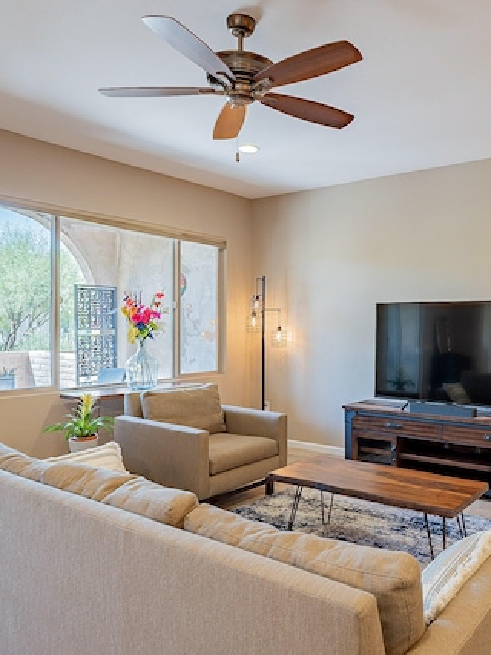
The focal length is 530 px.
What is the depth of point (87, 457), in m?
2.334
